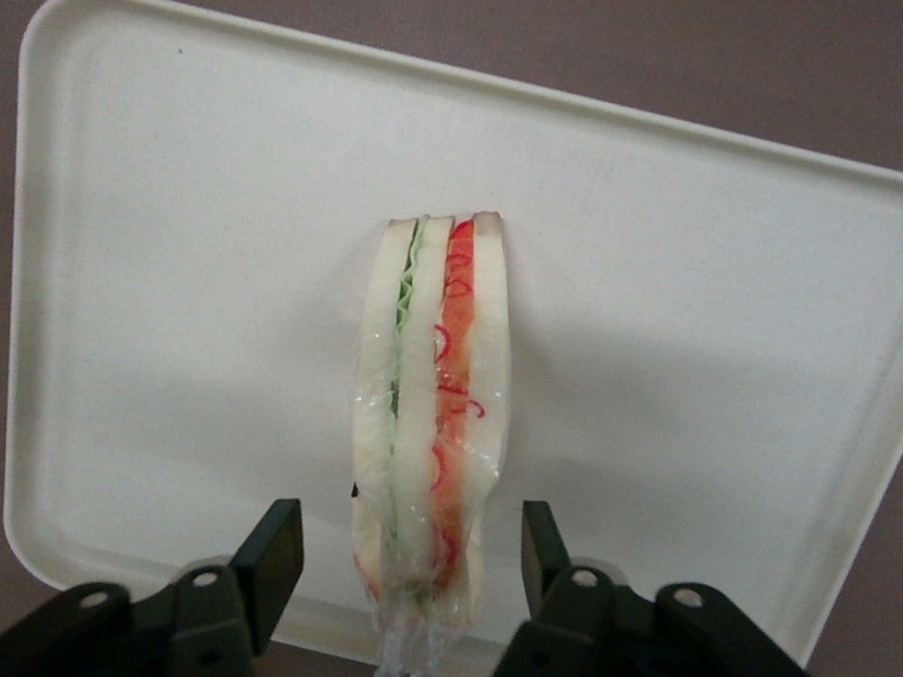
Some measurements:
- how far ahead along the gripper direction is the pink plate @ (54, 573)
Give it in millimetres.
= no pink plate in view
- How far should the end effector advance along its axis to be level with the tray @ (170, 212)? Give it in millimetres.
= 84
